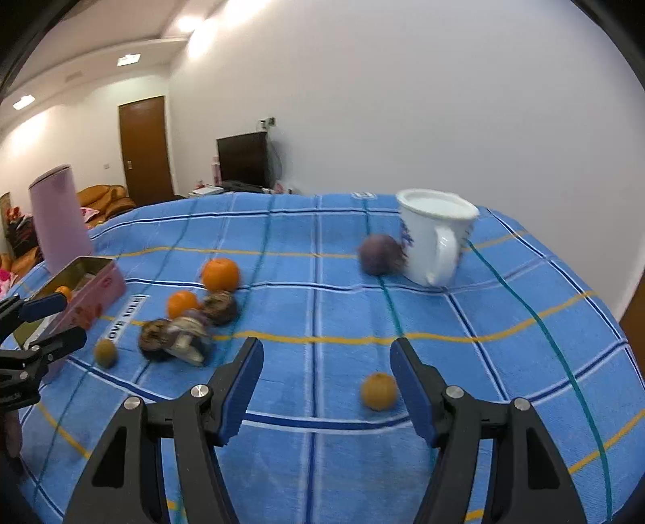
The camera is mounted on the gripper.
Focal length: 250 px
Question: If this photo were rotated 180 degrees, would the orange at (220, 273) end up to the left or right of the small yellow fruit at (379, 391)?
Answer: Right.

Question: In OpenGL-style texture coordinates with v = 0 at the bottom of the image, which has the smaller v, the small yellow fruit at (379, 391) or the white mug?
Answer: The small yellow fruit.

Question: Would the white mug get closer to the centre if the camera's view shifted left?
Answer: No.

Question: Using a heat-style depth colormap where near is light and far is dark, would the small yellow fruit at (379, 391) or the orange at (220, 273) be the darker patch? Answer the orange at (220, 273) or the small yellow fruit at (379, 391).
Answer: The orange.

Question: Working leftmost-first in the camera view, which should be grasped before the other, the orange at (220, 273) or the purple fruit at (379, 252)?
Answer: The orange.

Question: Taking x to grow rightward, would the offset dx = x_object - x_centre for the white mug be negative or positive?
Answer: Positive.

